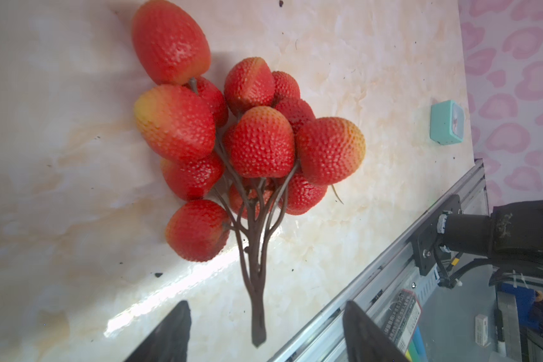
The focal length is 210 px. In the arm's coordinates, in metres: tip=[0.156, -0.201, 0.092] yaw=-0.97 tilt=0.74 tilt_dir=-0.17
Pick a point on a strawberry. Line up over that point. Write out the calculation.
Strawberry: pixel (197, 230)
Going straight down, the gripper lands at: (254, 304)
Offset right in the picture ≈ -0.019 m
Offset up in the picture ≈ 0.031 m
Picture right, in the arm's axes = (cos(yaw), sin(yaw)) = (cos(-0.97), sin(-0.97)) = (0.565, -0.825)
Picture up, in the arm's axes = (-sin(yaw), cos(yaw)) = (0.825, 0.565)
Move = offset right × picture right + offset up × picture up = -0.019 × (0.565, -0.825) + 0.031 × (0.825, 0.565) = (0.015, 0.033) m
Goal = tip + move = (0.156, -0.201) + (0.015, 0.033) = (0.171, -0.168) m
Distance to move = √(0.015² + 0.033²) = 0.036 m
Already lined up (within 0.02 m)? 0.036 ≥ 0.02, so no
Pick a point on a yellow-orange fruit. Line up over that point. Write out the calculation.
Yellow-orange fruit: pixel (331, 144)
Going straight down, the gripper lands at: (254, 304)
Offset right in the picture ≈ 0.036 m
Offset up in the picture ≈ 0.074 m
Picture right, in the arm's axes = (cos(yaw), sin(yaw)) = (cos(-0.97), sin(-0.97)) = (0.565, -0.825)
Picture up, in the arm's axes = (-sin(yaw), cos(yaw)) = (0.825, 0.565)
Move = offset right × picture right + offset up × picture up = 0.036 × (0.565, -0.825) + 0.074 × (0.825, 0.565) = (0.081, 0.012) m
Goal = tip + move = (0.156, -0.201) + (0.081, 0.012) = (0.237, -0.189) m
Distance to move = √(0.081² + 0.012²) = 0.082 m
Already lined up (within 0.02 m)? 0.082 ≥ 0.02, so no
